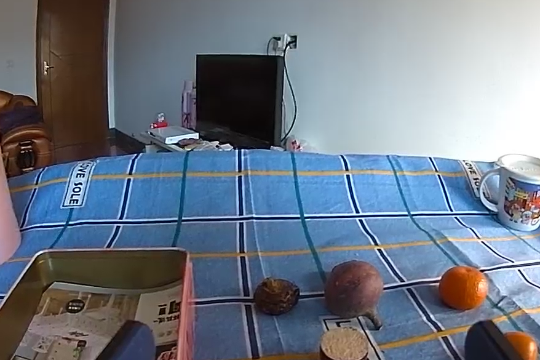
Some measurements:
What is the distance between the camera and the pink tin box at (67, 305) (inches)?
11.0 in.
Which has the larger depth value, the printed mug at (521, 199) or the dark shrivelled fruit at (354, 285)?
The printed mug.
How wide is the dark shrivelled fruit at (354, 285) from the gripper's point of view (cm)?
4.5 cm.
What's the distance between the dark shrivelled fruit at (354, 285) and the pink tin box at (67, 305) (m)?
0.253 m.
